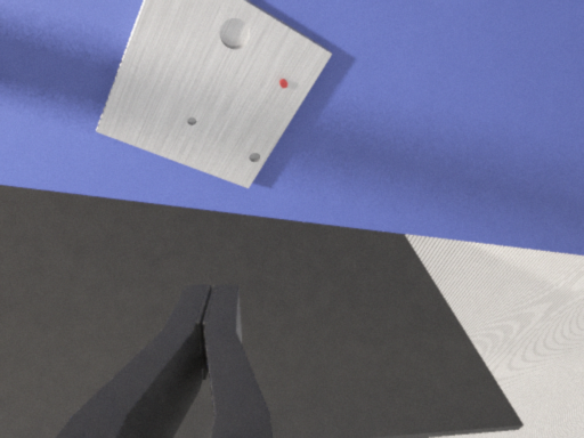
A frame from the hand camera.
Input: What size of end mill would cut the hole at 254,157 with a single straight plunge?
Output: ~1.3 centimeters
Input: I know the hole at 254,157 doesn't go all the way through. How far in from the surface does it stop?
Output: ~0.7 centimeters
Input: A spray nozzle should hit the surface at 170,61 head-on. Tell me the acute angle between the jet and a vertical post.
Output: ~0°
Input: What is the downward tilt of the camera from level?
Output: ~49°
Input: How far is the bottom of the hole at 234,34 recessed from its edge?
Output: ~0.9 centimeters
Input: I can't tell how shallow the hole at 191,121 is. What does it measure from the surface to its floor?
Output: ~0.6 centimeters
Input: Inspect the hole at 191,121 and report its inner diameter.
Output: ~0.9 centimeters
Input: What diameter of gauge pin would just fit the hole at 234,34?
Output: ~2.7 centimeters
